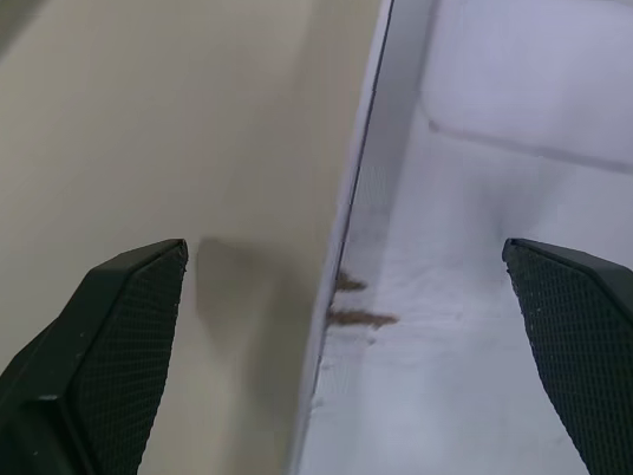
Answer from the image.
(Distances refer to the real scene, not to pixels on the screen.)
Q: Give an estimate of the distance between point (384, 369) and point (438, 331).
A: 1.5 cm
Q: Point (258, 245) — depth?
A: 10.6 cm
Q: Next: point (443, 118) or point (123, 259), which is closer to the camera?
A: point (123, 259)
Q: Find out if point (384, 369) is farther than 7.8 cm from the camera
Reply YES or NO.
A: YES
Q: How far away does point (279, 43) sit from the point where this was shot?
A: 11.4 cm
